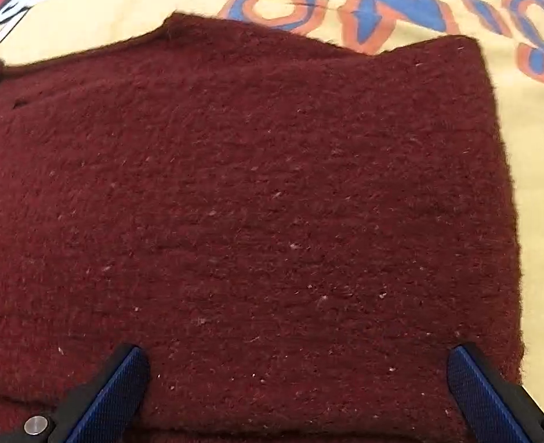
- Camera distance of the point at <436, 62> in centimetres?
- 13.9 centimeters
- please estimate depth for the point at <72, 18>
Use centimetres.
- 26.5 centimeters
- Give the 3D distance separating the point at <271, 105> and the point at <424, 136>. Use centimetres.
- 6.3 centimeters
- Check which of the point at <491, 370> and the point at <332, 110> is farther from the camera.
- the point at <332, 110>
